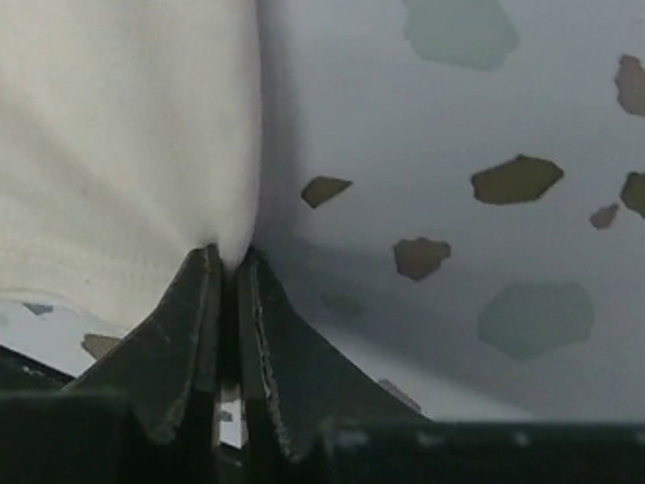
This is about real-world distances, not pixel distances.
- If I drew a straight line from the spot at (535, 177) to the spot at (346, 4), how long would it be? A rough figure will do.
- around 0.04m
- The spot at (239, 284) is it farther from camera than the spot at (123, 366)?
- yes
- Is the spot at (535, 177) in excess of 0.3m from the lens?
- no
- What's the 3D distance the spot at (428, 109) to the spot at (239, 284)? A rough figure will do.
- around 0.04m
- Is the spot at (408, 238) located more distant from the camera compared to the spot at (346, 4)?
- yes
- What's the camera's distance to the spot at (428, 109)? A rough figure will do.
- around 0.12m
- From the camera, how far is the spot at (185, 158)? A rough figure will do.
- around 0.14m
